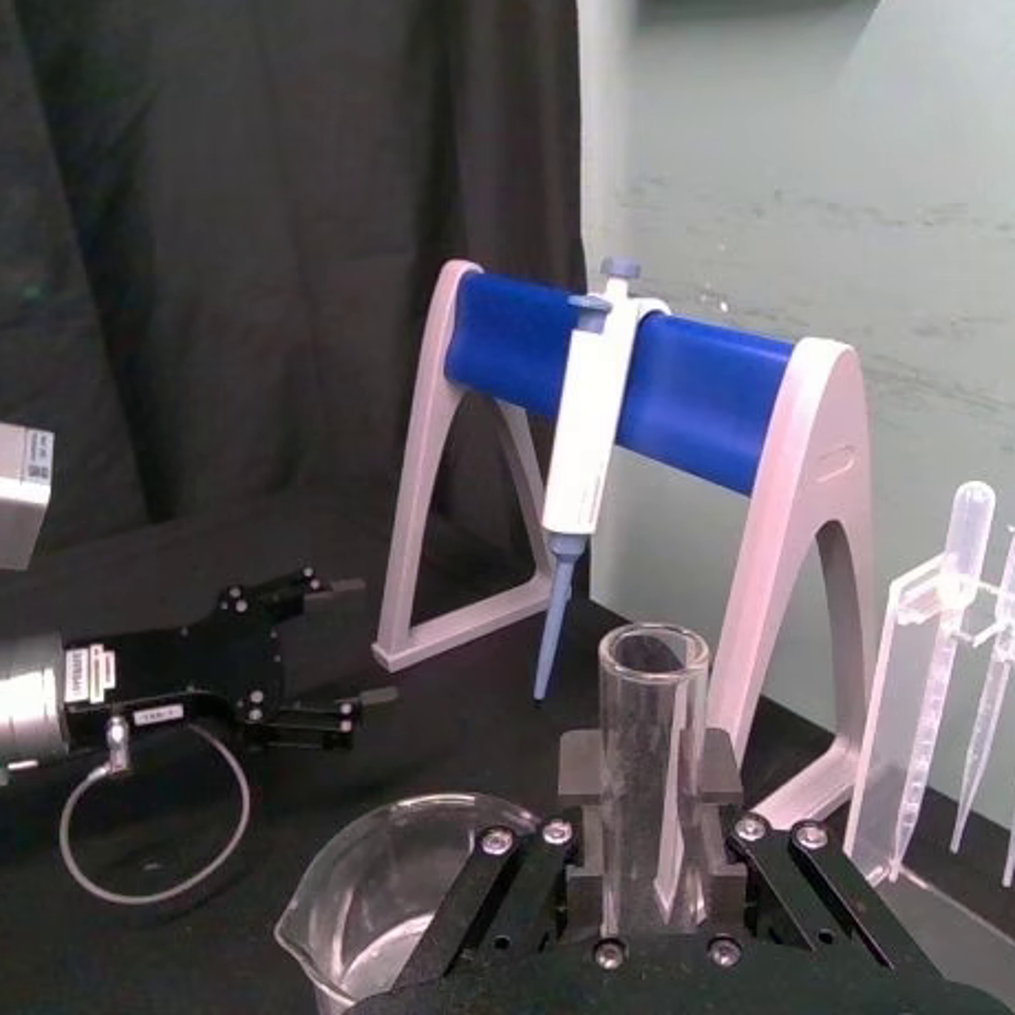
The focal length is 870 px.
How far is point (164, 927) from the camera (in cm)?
41.7
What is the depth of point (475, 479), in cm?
102.5
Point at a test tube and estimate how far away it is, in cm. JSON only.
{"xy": [636, 821], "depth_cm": 14.1}
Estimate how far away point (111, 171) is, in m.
0.706
